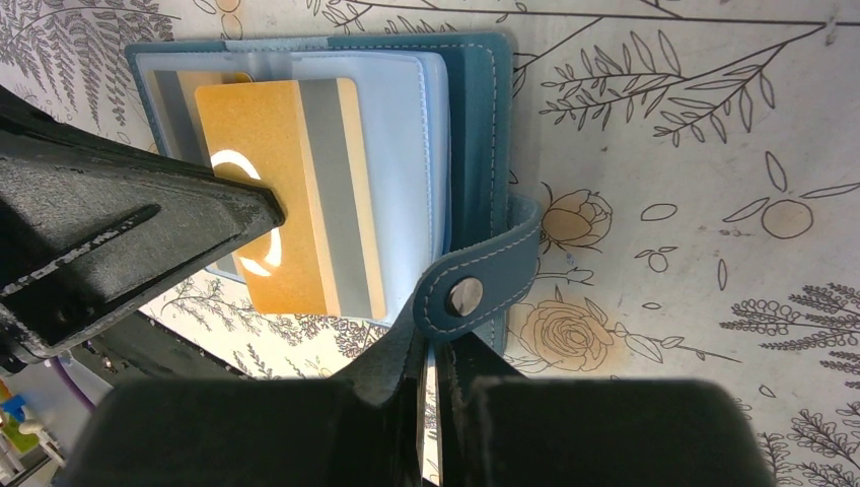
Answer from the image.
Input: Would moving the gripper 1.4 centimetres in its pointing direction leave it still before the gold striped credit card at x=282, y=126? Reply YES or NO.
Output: YES
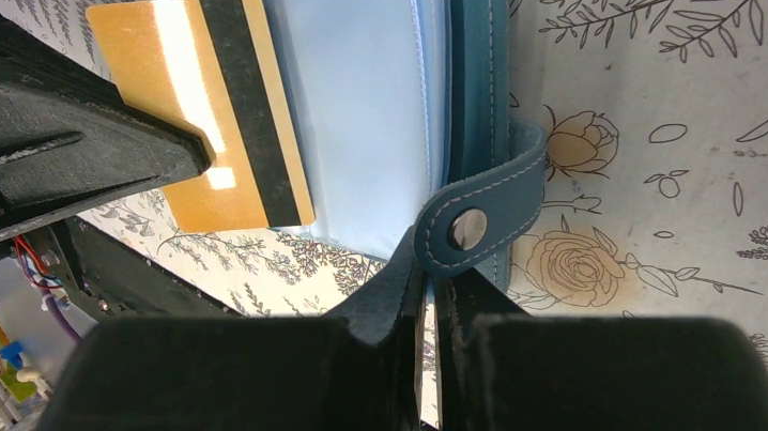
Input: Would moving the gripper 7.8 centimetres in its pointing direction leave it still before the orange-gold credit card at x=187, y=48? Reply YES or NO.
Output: NO
